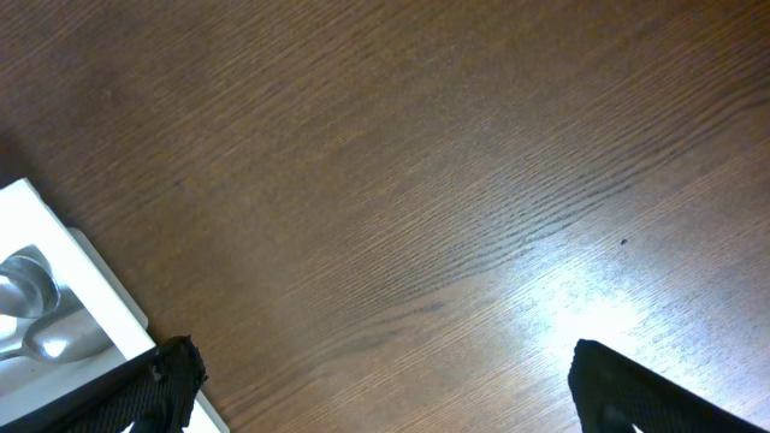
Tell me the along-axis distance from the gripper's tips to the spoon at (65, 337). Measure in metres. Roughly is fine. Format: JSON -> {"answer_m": 0.12}
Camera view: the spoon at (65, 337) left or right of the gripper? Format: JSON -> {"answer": "left"}
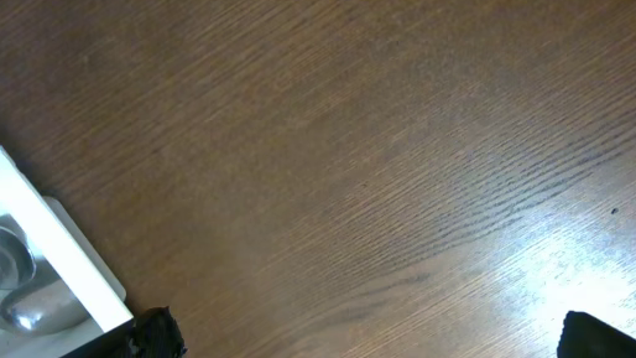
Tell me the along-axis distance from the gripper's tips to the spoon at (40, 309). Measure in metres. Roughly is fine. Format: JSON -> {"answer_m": 0.12}
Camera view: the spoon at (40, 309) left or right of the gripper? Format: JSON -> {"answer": "left"}
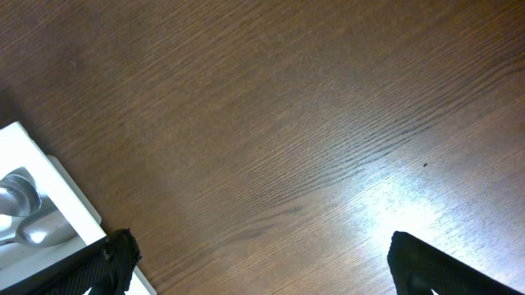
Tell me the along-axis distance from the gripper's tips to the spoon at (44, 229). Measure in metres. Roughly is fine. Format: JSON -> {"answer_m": 0.12}
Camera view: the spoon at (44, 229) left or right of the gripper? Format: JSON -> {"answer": "left"}
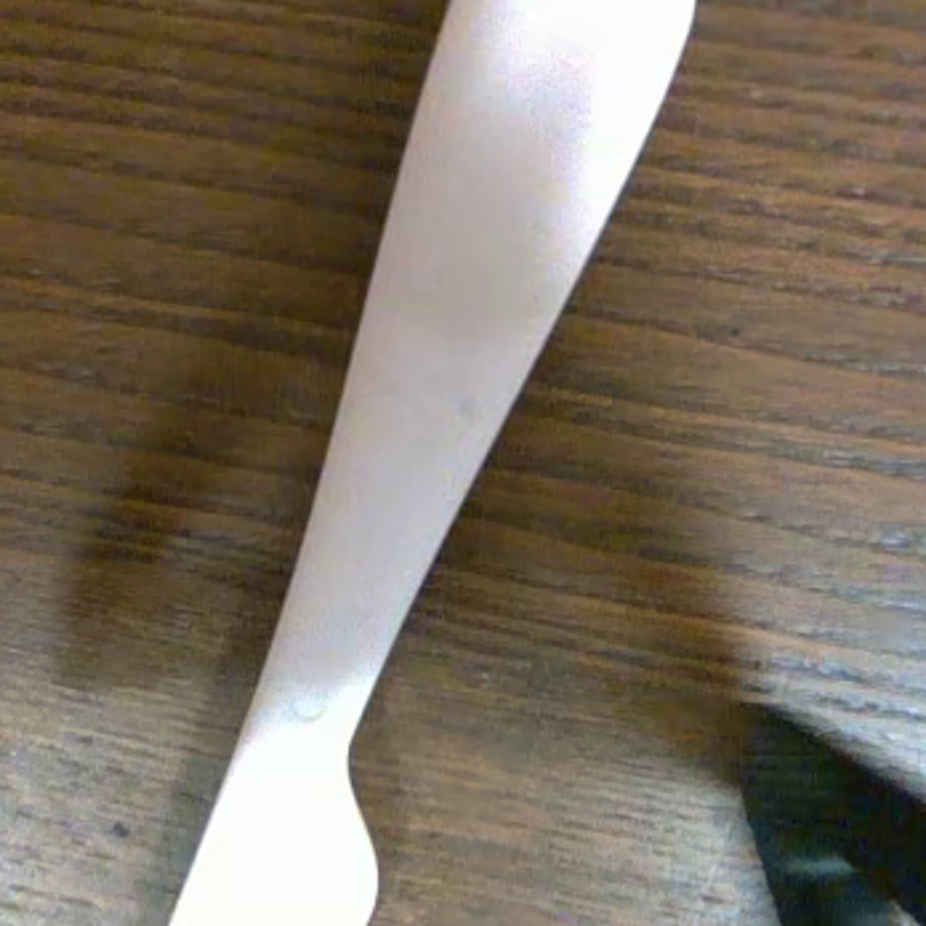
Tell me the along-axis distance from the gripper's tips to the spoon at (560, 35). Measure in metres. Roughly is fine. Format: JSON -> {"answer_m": 0.02}
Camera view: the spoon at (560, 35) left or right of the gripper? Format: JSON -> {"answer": "right"}
